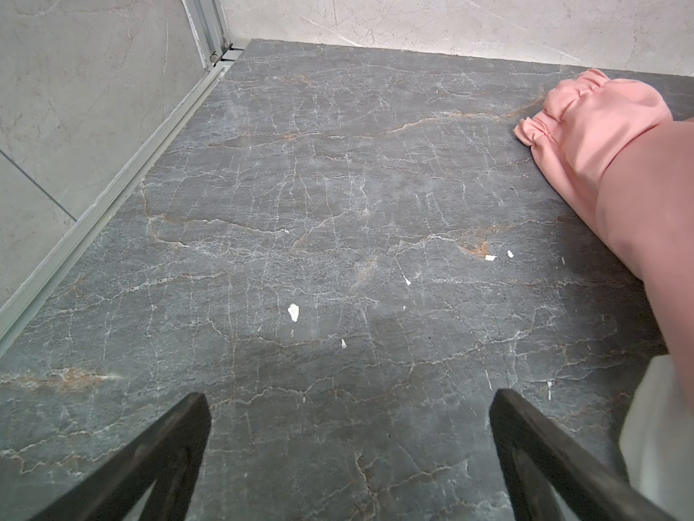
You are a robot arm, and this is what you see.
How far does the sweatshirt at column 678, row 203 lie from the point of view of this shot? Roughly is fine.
125 mm
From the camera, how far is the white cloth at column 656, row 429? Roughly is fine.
124 mm
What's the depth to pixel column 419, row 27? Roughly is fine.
349 mm
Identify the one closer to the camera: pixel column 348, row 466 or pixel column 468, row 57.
pixel column 348, row 466
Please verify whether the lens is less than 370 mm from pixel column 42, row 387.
yes
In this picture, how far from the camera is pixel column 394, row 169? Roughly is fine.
232 mm
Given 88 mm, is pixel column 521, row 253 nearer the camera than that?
no
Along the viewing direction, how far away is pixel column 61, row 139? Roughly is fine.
244 mm
